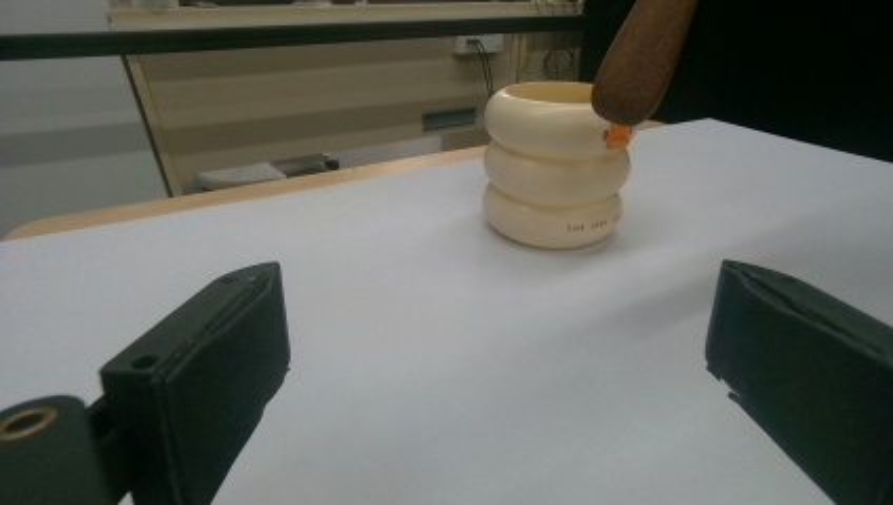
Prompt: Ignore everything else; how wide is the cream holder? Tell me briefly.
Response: 94 mm

